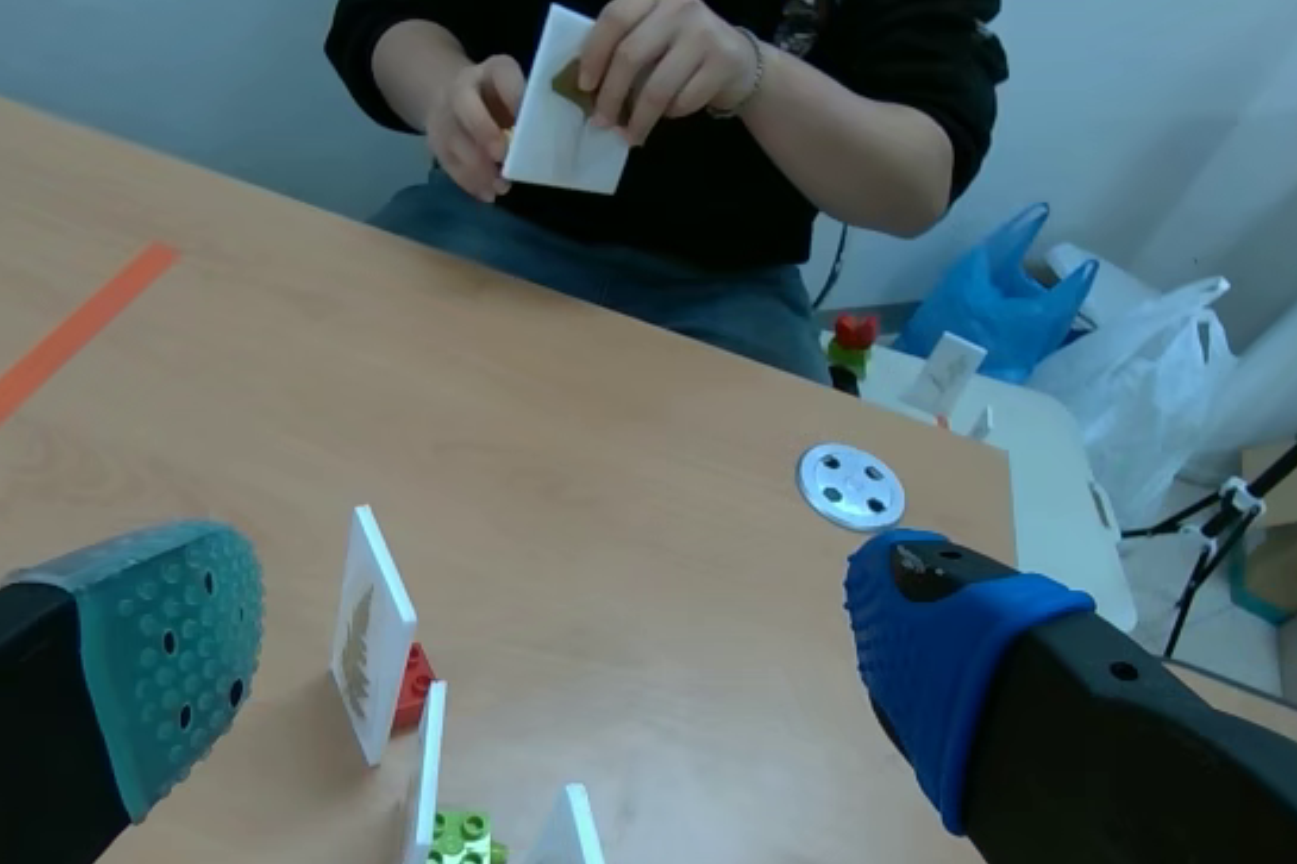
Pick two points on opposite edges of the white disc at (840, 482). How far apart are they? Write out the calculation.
Physical size ~ 7.8 cm
Endpoints: (798, 461), (901, 513)
Apparent size = sqrt((901 - 798)**2 + (513 - 461)**2) = 115 px
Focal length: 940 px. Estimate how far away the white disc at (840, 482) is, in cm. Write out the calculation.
Depth = focal length * physical size / apparent size = 940 * 7.8 / 115 = 63.8 cm
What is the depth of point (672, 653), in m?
0.508
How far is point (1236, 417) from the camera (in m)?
2.275
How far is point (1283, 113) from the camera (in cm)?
209.5
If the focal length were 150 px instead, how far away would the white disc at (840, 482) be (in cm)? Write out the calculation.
Depth = focal length * physical size / apparent size = 150 * 7.8 / 115 = 10.2 cm
